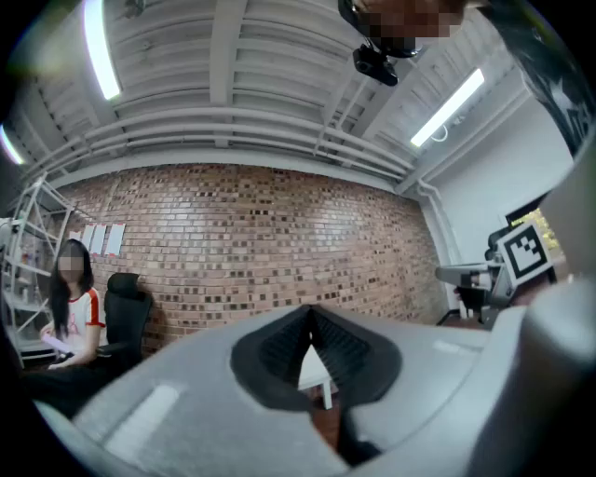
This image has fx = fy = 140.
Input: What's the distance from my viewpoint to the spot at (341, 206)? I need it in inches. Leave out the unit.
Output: 59.7
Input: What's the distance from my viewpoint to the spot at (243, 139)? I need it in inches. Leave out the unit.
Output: 46.0
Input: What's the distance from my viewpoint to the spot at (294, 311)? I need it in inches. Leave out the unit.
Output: 3.8
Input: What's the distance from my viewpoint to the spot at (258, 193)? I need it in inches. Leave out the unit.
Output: 49.3
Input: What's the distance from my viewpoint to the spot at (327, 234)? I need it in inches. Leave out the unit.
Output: 51.9
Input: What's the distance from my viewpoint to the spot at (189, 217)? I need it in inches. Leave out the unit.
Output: 38.3
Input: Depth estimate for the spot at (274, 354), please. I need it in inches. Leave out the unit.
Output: 2.5
